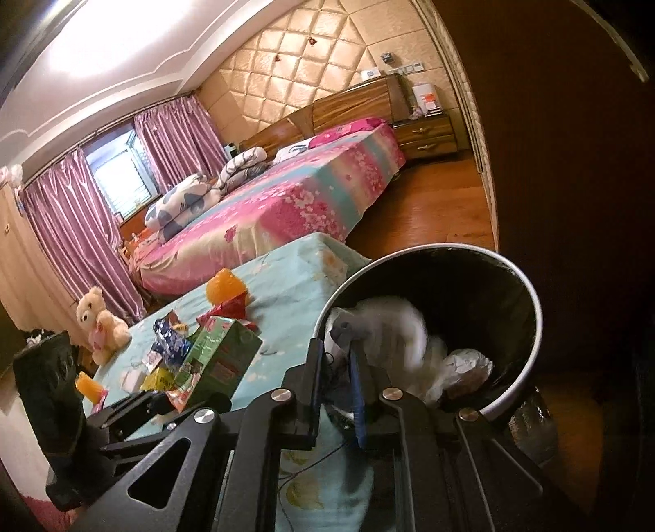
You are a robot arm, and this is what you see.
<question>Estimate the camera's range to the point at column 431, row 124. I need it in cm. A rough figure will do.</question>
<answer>164 cm</answer>
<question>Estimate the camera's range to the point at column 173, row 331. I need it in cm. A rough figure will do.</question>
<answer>32 cm</answer>
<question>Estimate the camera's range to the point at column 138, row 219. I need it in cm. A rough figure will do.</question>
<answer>212 cm</answer>
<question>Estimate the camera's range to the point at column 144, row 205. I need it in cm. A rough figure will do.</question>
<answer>219 cm</answer>
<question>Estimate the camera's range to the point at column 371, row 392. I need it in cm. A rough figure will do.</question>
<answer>8 cm</answer>
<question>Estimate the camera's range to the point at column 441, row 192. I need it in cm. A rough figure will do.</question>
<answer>143 cm</answer>
